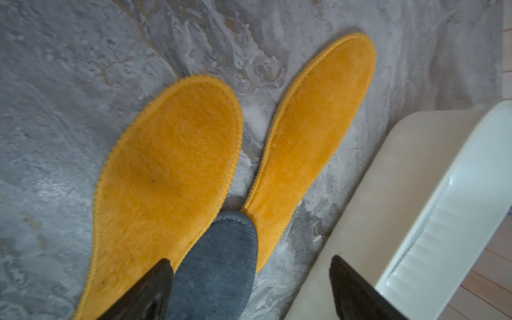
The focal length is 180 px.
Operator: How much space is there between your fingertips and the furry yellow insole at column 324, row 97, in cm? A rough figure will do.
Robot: 13
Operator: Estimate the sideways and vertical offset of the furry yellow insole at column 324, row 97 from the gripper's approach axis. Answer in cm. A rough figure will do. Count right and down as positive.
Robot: 6, -7
